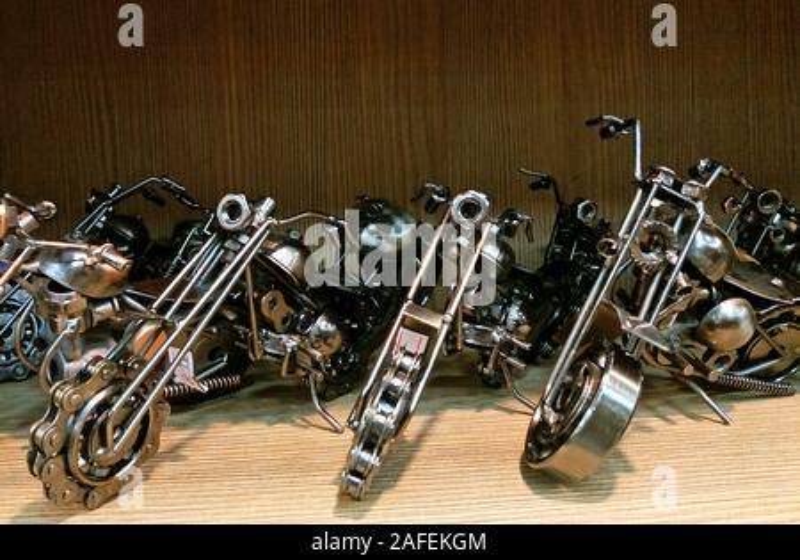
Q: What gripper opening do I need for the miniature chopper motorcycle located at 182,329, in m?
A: about 0.07 m
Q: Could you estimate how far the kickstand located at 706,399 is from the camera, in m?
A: about 0.43 m
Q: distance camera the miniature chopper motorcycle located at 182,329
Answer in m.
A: about 0.39 m
